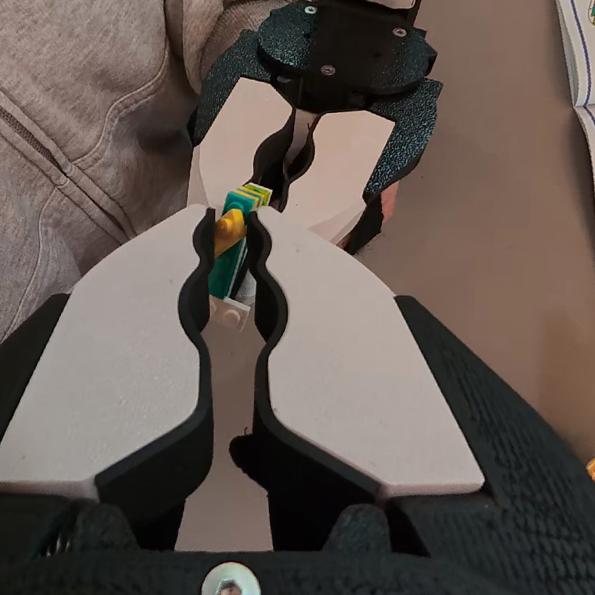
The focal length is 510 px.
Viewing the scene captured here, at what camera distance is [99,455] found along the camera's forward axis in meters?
0.067

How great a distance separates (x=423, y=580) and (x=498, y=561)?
12mm

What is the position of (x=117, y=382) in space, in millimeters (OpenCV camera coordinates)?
(-28, 13, 76)

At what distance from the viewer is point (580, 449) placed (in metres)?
0.287

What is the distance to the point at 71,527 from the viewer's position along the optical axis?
0.061 m

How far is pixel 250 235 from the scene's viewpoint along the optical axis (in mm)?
122

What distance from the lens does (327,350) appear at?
0.086m

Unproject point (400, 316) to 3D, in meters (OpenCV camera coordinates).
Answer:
(0.017, 0.003, 0.094)

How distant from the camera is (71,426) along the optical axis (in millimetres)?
70

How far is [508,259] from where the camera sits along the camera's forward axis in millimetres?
291

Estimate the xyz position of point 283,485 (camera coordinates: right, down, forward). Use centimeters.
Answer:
(-0.3, 2.7, 7.7)

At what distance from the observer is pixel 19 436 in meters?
0.068

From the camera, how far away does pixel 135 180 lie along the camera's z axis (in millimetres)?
301
